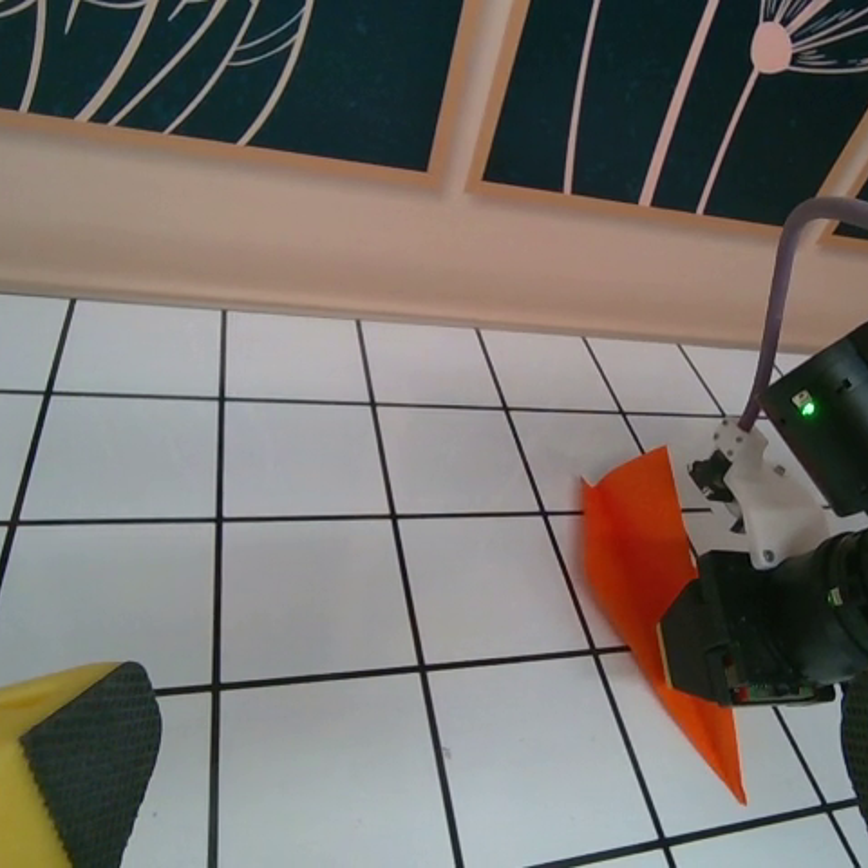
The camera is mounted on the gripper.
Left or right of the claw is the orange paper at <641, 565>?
Right
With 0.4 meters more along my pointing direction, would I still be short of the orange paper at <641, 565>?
No
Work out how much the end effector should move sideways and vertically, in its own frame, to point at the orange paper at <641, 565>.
Right: 0.088 meters, then down: 0.189 meters
